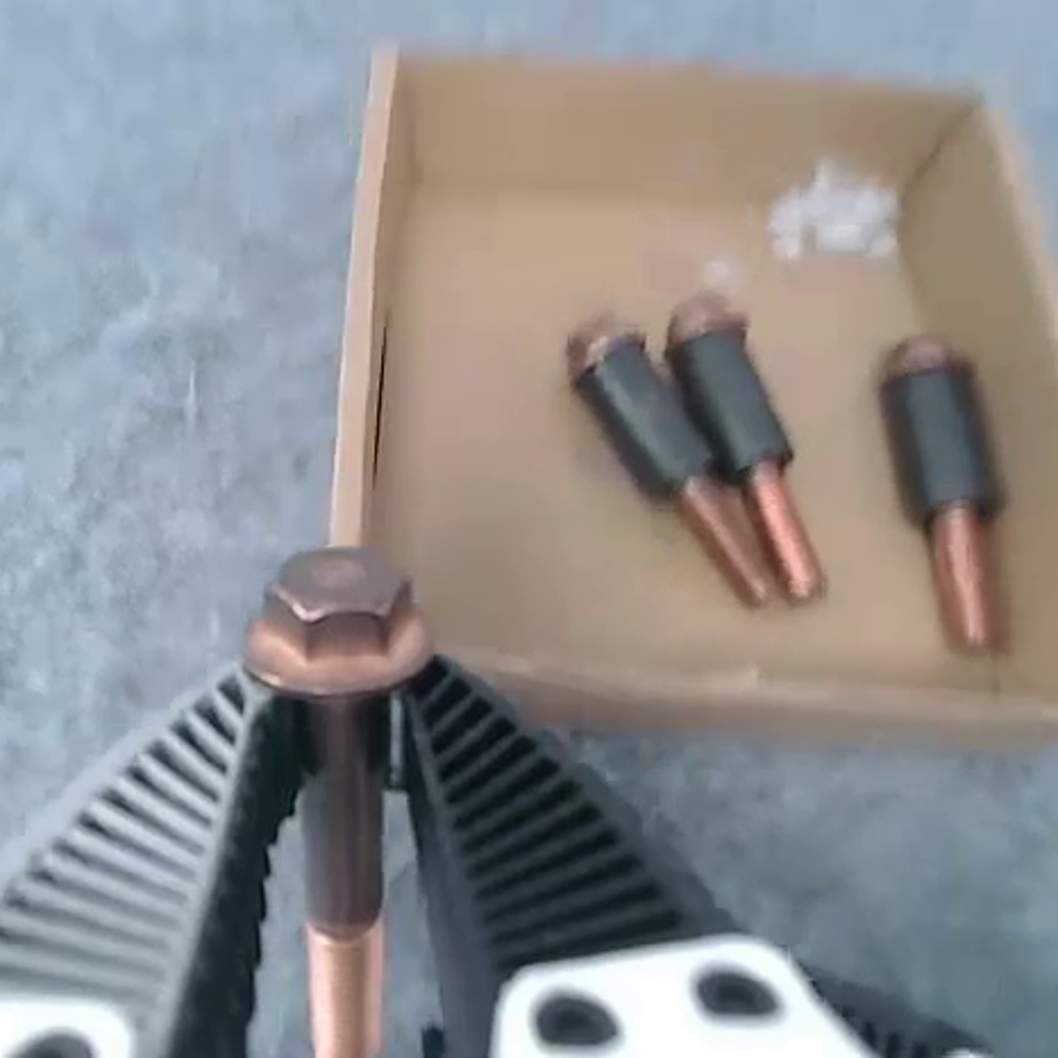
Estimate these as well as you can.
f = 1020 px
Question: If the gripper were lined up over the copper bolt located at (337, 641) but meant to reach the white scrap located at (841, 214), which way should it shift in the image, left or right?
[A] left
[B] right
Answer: [B]

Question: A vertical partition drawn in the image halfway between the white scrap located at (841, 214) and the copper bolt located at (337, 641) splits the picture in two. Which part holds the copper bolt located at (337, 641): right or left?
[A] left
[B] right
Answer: [A]

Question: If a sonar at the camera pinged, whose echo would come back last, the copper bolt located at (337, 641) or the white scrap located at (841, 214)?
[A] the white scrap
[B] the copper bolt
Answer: [A]

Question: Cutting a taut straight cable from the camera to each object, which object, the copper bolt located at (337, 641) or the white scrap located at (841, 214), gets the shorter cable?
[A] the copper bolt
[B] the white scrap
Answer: [A]

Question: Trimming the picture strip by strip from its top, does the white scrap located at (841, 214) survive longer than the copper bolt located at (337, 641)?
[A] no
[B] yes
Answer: [A]

